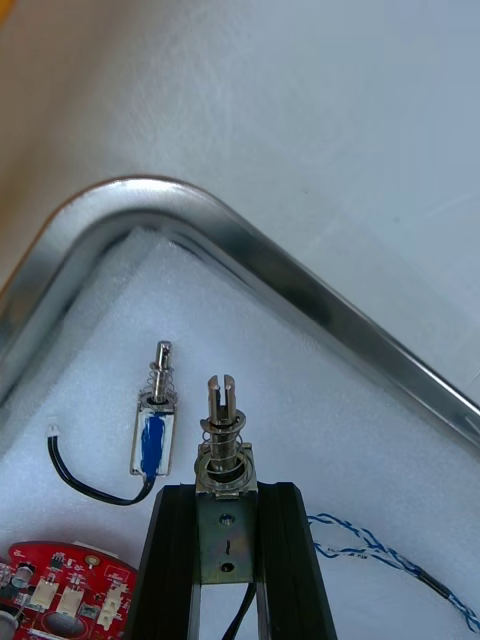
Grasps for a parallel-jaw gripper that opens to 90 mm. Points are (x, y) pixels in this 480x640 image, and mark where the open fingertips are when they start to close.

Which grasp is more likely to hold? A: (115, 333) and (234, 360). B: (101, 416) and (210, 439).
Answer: B

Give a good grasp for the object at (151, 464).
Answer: [[109, 427], [203, 429]]

